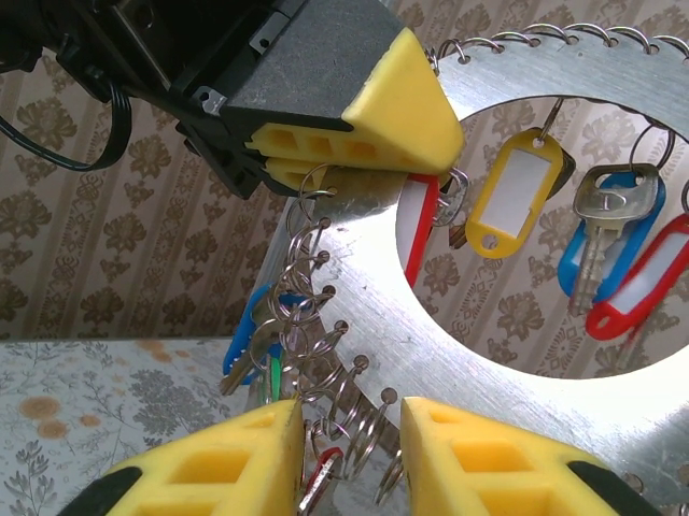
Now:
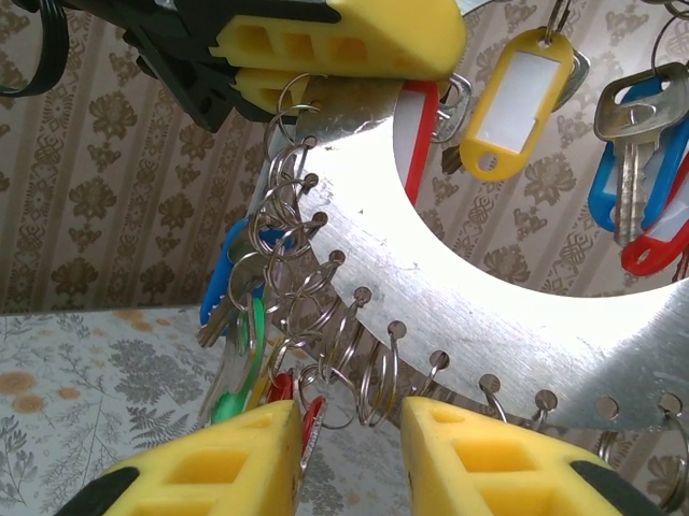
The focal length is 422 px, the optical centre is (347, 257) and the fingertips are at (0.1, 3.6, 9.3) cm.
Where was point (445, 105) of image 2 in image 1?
[445, 195]
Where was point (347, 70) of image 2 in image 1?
[359, 163]
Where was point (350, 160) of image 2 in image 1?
[358, 241]
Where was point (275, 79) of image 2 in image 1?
[299, 166]
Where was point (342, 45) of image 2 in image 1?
[356, 146]
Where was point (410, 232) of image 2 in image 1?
[406, 309]
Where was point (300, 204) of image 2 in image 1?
[313, 278]
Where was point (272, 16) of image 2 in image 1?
[298, 125]
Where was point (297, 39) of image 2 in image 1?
[318, 140]
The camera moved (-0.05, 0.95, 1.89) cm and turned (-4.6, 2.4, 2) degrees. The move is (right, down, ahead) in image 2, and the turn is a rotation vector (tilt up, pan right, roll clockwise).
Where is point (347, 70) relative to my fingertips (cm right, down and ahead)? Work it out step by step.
Match in image 1: (359, 163)
Lens distortion: small
With the camera's turn undone = (359, 163) rotated by (4.6, -2.4, -2) degrees = (337, 127)
Shift in y = 127 - 70 = 57 px
Pixels from centre = 127 - 257 = -130 px
Depth = (focal length * move down - pixels from centre * move ahead) / shift = (422 * 0.95 - (-130) * 1.89) / 57 = (400.9 - (-245.7)) / 57 = 646.6 / 57 = 11.3 cm
Right of the camera = (x - centre x) * depth / focal length = (347 - 347) * 11.3 / 422 = 0.0 cm
Down from the camera = (y - centre y) * depth / focal length = (70 - 257) * 11.3 / 422 = -5.0 cm
From the fingertips = (right, down, depth) - fingertips = (0.0, -5.0, 11.3) - (0.1, 3.6, 9.3) = (-0.1, -8.6, 2.0) cm
Is that point where the fingertips would close? no
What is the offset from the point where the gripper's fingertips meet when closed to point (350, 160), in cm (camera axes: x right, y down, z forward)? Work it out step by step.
Match in image 1: (358, 241)
Lens distortion: small
With the camera's turn undone = (358, 241) rotated by (4.6, -2.4, -2) degrees = (339, 207)
Shift in y = 207 - 160 = 47 px
Pixels from centre = 207 - 257 = -50 px
Depth = (focal length * move down - pixels from centre * move ahead) / shift = (422 * 0.95 - (-50) * 1.89) / 47 = (400.9 - (-94.5)) / 47 = 495.4 / 47 = 10.5 cm
Right of the camera = (x - centre x) * depth / focal length = (350 - 347) * 10.5 / 422 = 0.1 cm
Down from the camera = (y - centre y) * depth / focal length = (160 - 257) * 10.5 / 422 = -2.4 cm
From the fingertips = (right, down, depth) - fingertips = (0.1, -2.4, 10.5) - (0.1, 3.6, 9.3) = (0.0, -6.0, 1.2) cm
Is that point where the fingertips would close? no
